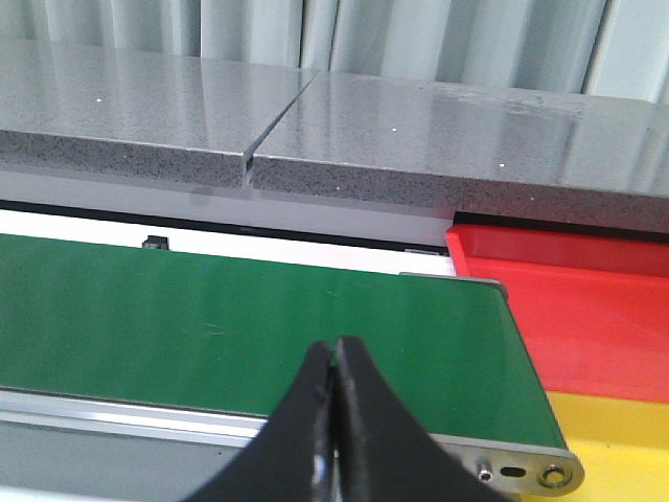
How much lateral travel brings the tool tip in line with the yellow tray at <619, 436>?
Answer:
179 mm to the right
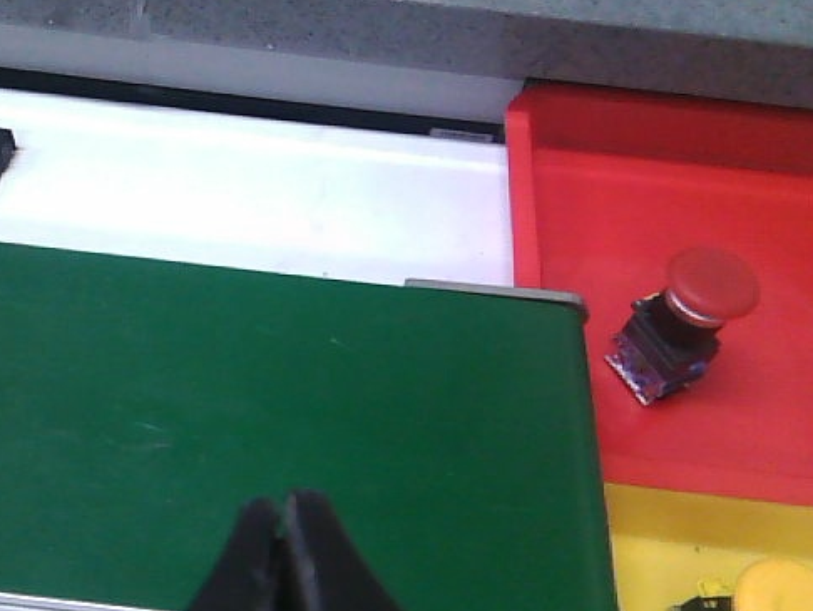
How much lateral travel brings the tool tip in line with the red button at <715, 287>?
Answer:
178 mm to the right
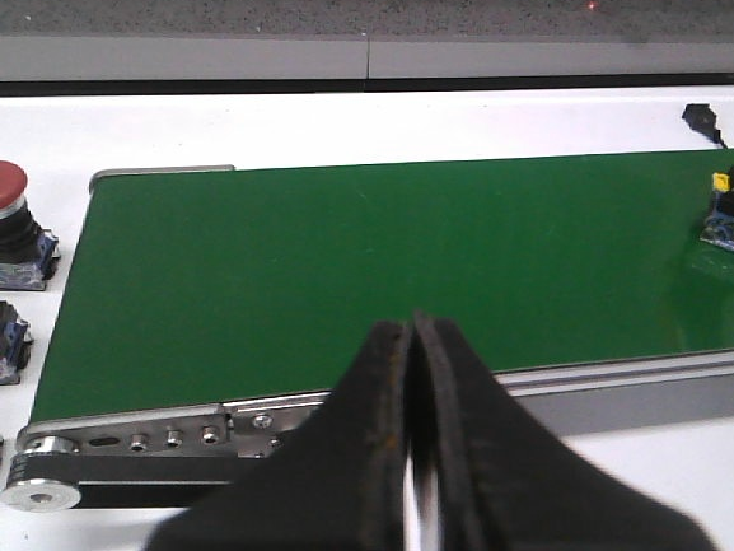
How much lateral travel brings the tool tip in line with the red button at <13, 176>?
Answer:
212 mm to the left
